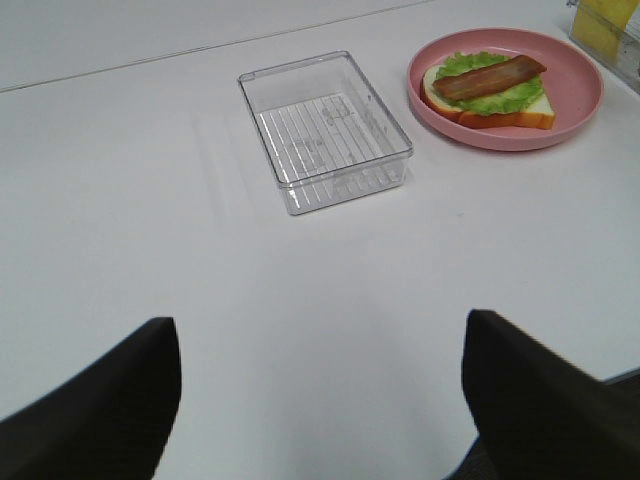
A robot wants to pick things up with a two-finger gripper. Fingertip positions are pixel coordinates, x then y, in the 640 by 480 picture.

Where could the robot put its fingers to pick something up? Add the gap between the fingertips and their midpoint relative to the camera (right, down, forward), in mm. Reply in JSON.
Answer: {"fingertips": [[243, 143], [270, 135]], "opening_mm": 30, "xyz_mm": [-66, -85, 532]}

